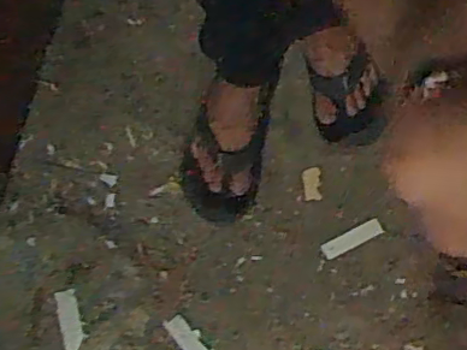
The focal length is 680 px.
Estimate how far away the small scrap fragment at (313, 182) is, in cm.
93.1
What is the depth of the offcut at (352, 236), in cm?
91.5
